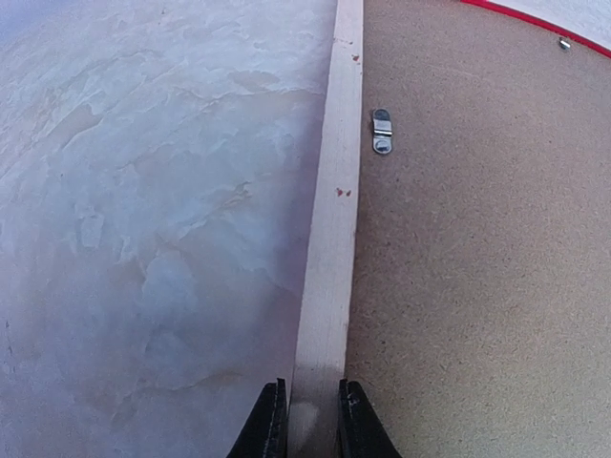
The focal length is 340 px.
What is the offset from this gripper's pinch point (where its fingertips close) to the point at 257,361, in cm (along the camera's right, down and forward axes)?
(-1.9, -0.2, 2.3)

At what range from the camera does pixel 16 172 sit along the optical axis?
15.2cm

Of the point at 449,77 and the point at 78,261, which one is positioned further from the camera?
the point at 449,77

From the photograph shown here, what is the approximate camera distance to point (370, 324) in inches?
4.90

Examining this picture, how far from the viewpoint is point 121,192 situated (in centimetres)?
14.4

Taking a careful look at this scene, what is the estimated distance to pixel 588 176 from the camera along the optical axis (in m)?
0.139

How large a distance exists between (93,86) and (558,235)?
0.278 meters

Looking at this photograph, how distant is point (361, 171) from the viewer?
0.151 m

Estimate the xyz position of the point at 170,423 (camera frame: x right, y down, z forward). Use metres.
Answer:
(-0.052, 0.074, 0.107)

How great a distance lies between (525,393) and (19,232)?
0.254m

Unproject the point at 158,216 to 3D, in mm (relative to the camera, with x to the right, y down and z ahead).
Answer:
(-65, -6, 139)

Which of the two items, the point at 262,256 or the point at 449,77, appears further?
the point at 449,77

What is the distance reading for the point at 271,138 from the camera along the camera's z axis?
0.154m

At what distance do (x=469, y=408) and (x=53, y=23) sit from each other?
42.4cm

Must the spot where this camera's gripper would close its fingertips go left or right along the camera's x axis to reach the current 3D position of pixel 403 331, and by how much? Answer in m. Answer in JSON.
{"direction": "right", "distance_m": 0.036}

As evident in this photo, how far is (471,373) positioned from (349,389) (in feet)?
0.196

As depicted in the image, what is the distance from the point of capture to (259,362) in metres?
0.117

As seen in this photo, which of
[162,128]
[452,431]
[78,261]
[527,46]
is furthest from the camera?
[527,46]

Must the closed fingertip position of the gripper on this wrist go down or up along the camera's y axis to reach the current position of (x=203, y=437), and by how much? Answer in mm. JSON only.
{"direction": "down", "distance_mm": 27}

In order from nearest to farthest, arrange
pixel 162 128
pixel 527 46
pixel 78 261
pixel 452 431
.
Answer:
pixel 452 431 < pixel 78 261 < pixel 162 128 < pixel 527 46

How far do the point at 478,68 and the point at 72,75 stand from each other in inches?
10.79

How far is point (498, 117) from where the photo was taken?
158mm

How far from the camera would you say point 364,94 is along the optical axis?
0.170 metres

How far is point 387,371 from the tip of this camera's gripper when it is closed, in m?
0.037

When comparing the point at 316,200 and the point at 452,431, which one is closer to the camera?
the point at 452,431

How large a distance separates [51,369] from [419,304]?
0.163 m

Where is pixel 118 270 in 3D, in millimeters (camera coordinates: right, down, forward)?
(-81, 18, 130)
